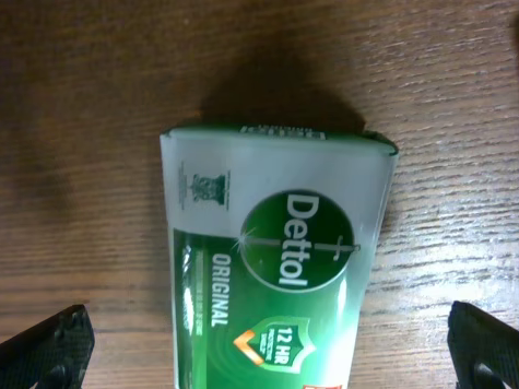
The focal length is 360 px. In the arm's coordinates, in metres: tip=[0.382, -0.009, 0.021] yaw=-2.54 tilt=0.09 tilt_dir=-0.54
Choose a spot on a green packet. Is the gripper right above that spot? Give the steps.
Green packet: pixel (278, 189)
Where the gripper would land: (260, 319)
Offset right in the image ≈ 0.004 m
Offset up in the image ≈ 0.037 m
Image right, in the arm's axes = (cos(yaw), sin(yaw)) = (cos(-2.54), sin(-2.54)) = (-0.824, -0.566)
Image up, in the arm's axes = (-sin(yaw), cos(yaw)) = (0.566, -0.824)
Move = offset right × image right + offset up × image up = 0.004 × (-0.824, -0.566) + 0.037 × (0.566, -0.824) = (0.018, -0.033) m
Target = tip + move = (0.382, -0.009) + (0.018, -0.033) = (0.400, -0.042) m
Length of the move = √(0.018² + (-0.033)²) = 0.038 m
Lined up (within 0.02 m)? 0.038 ≥ 0.02, so no
